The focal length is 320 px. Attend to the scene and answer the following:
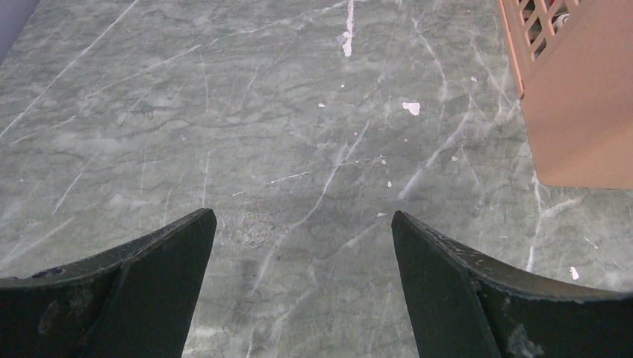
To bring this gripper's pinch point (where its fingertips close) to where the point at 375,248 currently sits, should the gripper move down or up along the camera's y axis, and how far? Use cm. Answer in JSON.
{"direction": "down", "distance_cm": 2.1}

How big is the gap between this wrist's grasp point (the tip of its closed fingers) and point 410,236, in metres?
0.05

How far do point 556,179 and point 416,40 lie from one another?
0.461 feet

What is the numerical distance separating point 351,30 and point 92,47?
21.3cm

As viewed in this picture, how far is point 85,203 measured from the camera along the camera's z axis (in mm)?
203

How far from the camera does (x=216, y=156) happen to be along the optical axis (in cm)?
21.4

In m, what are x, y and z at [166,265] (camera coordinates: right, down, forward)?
(-0.049, 0.028, 0.105)

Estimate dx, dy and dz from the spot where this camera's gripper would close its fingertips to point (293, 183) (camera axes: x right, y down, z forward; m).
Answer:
(-0.008, -0.016, 0.055)

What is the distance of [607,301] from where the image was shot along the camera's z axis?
4.2 centimetres

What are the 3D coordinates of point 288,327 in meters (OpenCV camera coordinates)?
(-0.014, 0.077, 0.169)

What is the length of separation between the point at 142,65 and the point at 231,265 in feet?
0.59

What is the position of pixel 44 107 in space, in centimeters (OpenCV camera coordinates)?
(-20.3, -5.5, 23.8)

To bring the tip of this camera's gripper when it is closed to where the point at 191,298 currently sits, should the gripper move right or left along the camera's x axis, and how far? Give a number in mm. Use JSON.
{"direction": "left", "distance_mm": 43}

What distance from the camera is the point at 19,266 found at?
0.19 meters

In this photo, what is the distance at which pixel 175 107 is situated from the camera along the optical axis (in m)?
0.23

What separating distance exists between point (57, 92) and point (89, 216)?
0.378 ft

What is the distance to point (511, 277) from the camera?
0.254ft

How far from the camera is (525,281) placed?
0.07m

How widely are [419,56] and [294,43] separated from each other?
0.321ft

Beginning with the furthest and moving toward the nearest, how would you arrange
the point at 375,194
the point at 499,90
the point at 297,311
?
the point at 499,90
the point at 375,194
the point at 297,311

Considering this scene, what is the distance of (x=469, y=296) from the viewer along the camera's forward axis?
0.08m

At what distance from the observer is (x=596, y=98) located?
15.7cm

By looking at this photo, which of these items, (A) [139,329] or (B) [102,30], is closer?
(A) [139,329]

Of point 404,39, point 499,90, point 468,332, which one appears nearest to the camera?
point 468,332

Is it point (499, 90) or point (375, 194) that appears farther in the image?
point (499, 90)

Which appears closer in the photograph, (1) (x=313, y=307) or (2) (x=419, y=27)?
(1) (x=313, y=307)

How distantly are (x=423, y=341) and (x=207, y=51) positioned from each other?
248 mm
